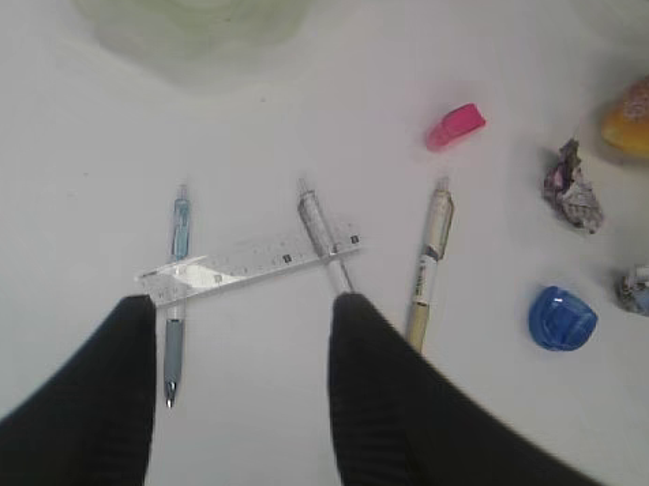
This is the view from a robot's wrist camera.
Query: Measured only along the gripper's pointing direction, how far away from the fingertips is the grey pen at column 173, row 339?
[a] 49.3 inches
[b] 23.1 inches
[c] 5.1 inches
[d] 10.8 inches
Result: [d]
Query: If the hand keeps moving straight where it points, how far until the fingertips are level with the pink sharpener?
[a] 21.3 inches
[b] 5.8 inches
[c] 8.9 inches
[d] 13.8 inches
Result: [d]
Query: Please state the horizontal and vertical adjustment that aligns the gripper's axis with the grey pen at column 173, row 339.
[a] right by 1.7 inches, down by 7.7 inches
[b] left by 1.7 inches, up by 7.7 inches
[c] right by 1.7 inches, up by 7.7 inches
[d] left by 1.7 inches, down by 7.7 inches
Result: [d]
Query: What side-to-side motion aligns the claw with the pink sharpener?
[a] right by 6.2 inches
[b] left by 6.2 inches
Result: [a]
